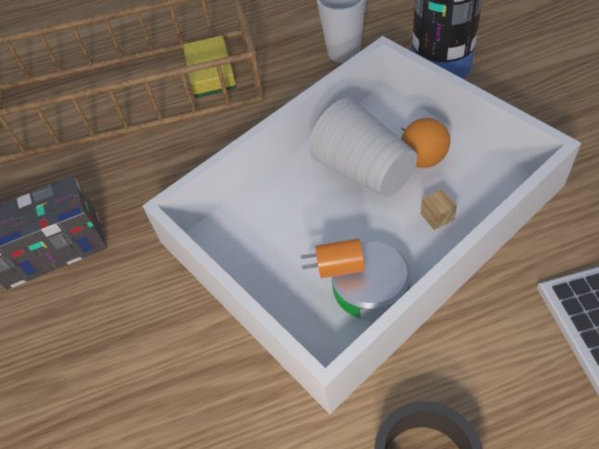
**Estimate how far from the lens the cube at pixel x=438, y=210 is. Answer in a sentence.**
Along the camera's viewing axis, the cube at pixel x=438, y=210 is 68.8 centimetres out.

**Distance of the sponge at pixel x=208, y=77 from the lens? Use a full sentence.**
The distance between the camera and the sponge at pixel x=208, y=77 comes out to 87.3 centimetres.

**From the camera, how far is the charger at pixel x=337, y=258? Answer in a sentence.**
In this image, the depth of the charger at pixel x=337, y=258 is roughly 61.7 centimetres.

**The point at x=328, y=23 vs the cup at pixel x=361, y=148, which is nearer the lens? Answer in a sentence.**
For the point at x=328, y=23 versus the cup at pixel x=361, y=148, closer to the camera is the cup at pixel x=361, y=148.

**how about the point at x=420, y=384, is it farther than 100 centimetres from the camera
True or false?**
False.

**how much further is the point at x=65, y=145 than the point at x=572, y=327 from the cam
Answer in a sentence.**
The distance from the camera to the point at x=65, y=145 exceeds that to the point at x=572, y=327 by 24.2 centimetres.

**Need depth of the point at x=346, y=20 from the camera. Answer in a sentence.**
From the viewpoint of this photo, the point at x=346, y=20 is 83.6 centimetres away.

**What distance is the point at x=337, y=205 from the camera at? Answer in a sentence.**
The point at x=337, y=205 lies at roughly 74.3 centimetres from the camera.

